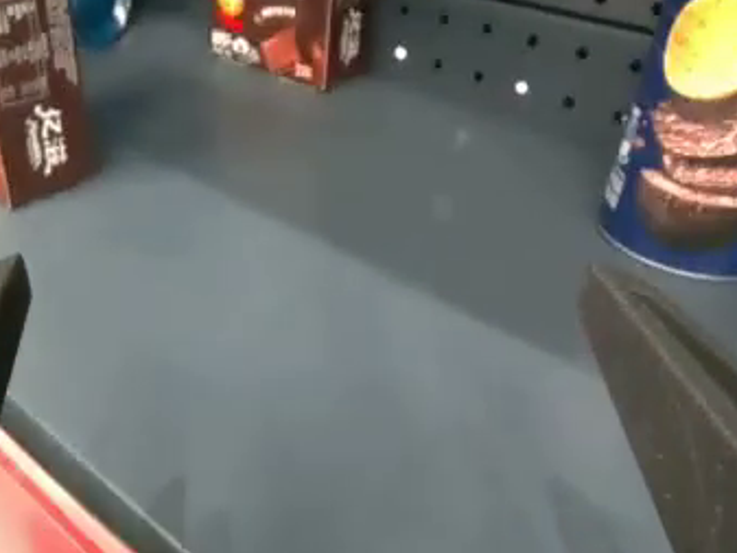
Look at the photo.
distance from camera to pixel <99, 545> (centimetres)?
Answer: Estimated at 18.4cm.
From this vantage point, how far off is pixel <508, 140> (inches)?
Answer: It's roughly 15.7in from the lens.
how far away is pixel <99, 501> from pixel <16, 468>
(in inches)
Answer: Close to 1.2in.
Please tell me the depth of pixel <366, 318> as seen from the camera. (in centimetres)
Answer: Depth: 27.2cm.
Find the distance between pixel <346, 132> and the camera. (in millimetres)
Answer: 389mm.
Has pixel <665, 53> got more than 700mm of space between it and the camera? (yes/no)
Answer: no
